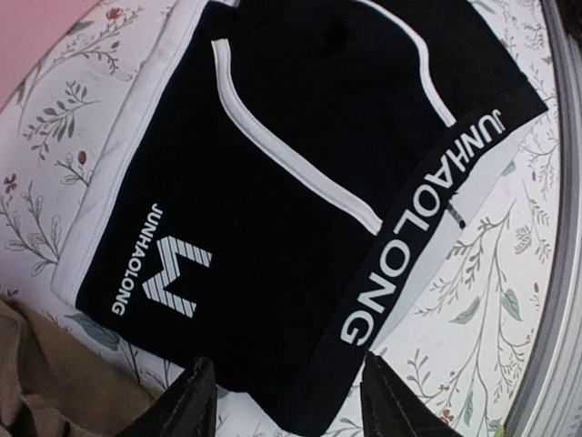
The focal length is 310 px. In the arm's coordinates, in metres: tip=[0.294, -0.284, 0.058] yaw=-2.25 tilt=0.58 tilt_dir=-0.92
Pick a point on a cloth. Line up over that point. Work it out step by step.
Cloth: at (59, 391)
Going straight down, the gripper lands at: (272, 331)
Offset right in the image ≈ -0.109 m
Offset up in the image ≈ -0.032 m
Image right, in the arm's axes = (cos(yaw), sin(yaw)) = (cos(-2.25), sin(-2.25)) = (-0.628, -0.778)
Image up, in the arm's axes = (-sin(yaw), cos(yaw)) = (0.778, -0.628)
Move = offset right · image right + offset up · image up = -0.109 · (-0.628, -0.778) + (-0.032) · (0.778, -0.628) = (0.044, 0.105) m
New position = tip + move = (0.294, -0.284) + (0.044, 0.105) = (0.338, -0.179) m
Distance to move = √(0.044² + 0.105²) = 0.114 m
Lined up before the move (within 0.02 m)? 0.114 ≥ 0.02, so no
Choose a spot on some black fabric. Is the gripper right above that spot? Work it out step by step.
Black fabric: at (324, 70)
Going straight down, the gripper lands at: (272, 331)
Offset right in the image ≈ 0.030 m
Offset up in the image ≈ 0.143 m
Image right, in the arm's axes = (cos(yaw), sin(yaw)) = (cos(-2.25), sin(-2.25)) = (-0.628, -0.778)
Image up, in the arm's axes = (-sin(yaw), cos(yaw)) = (0.778, -0.628)
Move = offset right · image right + offset up · image up = 0.030 · (-0.628, -0.778) + 0.143 · (0.778, -0.628) = (0.092, -0.113) m
New position = tip + move = (0.294, -0.284) + (0.092, -0.113) = (0.386, -0.397) m
Distance to move = √(0.092² + (-0.113)²) = 0.146 m
Lined up (within 0.02 m)? 0.146 ≥ 0.02, so no
